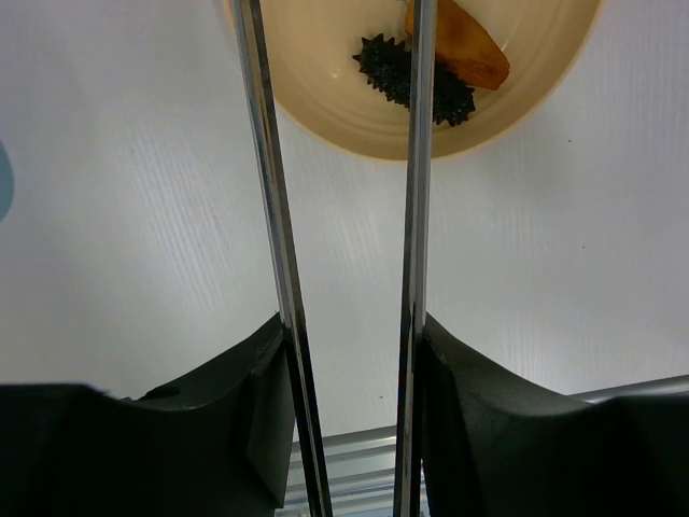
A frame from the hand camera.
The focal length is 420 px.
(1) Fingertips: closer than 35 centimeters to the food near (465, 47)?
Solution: yep
